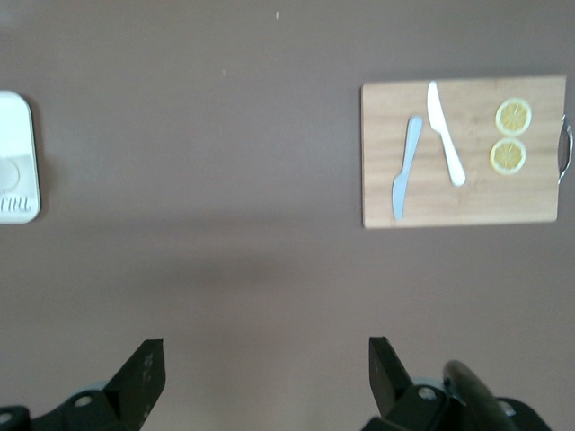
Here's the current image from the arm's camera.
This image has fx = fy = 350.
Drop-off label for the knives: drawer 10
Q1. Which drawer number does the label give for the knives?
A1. The label says the knives go in drawer 10.

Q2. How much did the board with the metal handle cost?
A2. Can't tell from the photo.

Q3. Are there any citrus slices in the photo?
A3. Yes, there are.

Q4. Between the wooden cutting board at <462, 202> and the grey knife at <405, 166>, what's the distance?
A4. About 4.6 inches.

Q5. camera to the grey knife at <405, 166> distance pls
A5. 22.8 inches or so.

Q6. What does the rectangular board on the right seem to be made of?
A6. It seems to be made of light-coloured wood.

